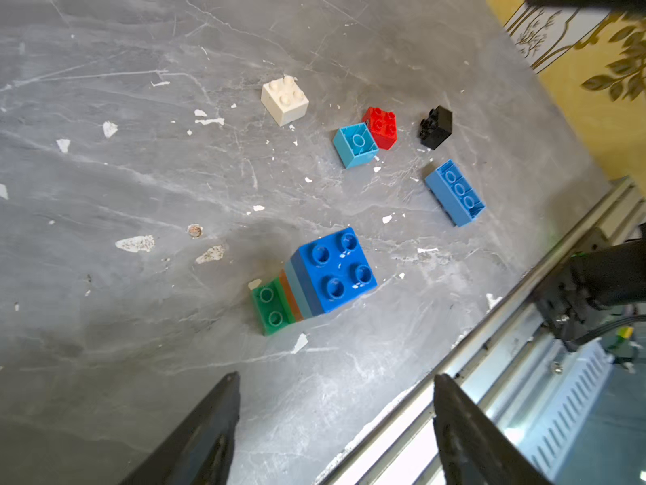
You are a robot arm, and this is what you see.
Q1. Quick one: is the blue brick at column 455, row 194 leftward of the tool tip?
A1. no

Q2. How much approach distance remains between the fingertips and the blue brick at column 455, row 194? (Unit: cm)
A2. The blue brick at column 455, row 194 is 21.7 centimeters ahead.

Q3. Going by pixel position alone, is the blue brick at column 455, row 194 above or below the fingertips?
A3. The blue brick at column 455, row 194 appears above the fingertips in the image.

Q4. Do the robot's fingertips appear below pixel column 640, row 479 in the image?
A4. No.

